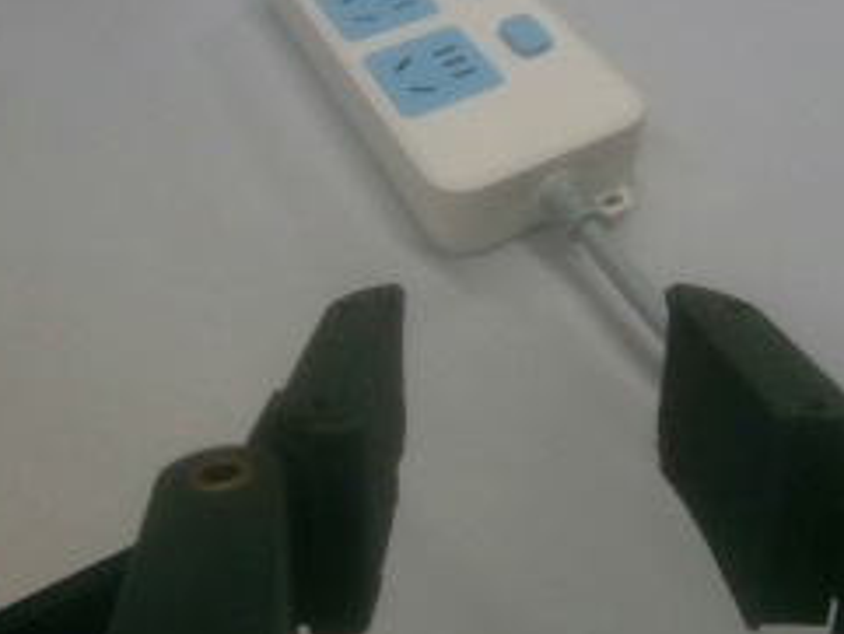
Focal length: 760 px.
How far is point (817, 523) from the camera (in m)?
0.07
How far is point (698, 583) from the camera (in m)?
0.17
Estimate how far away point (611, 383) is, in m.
0.20
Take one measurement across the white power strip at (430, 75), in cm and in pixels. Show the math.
Actual size ≈ 7.5 cm
Edges: (358, 125), (541, 1)
Size in pixels = √((541 - 358)² + (125 - 1)²) = 221 px
